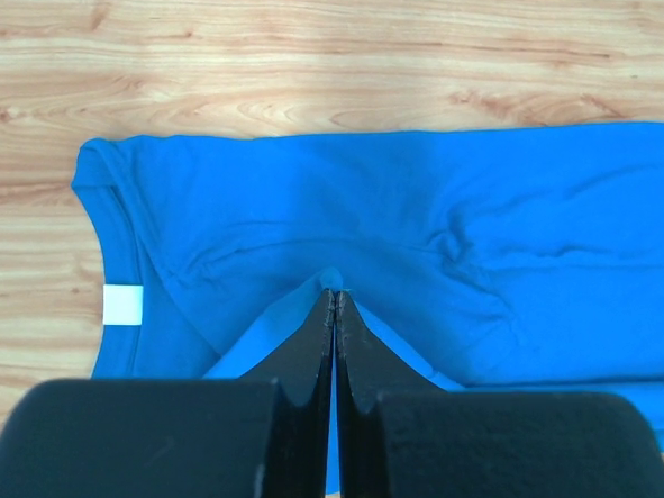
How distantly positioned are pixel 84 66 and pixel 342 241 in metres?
0.206

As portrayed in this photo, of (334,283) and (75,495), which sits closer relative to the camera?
(75,495)

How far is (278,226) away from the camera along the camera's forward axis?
289mm

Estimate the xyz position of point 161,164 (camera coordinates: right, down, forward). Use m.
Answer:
(-0.108, -0.053, 0.277)

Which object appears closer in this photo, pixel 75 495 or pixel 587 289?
pixel 75 495

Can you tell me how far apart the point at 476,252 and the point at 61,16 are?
1.046ft

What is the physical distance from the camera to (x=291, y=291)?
290 millimetres

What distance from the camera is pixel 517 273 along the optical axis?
0.980 feet

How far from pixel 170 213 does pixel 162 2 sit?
0.143 meters

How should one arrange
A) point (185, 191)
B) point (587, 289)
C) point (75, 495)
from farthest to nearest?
1. point (587, 289)
2. point (185, 191)
3. point (75, 495)

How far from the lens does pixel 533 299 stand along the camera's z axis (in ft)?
0.982

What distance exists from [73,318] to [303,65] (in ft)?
0.743

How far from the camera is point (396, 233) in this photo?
11.58 inches

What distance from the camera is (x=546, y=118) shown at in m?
0.306

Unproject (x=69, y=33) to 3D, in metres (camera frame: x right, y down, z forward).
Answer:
(-0.174, -0.143, 0.289)

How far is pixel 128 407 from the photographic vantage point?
3.2 centimetres

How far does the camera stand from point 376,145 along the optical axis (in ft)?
0.967
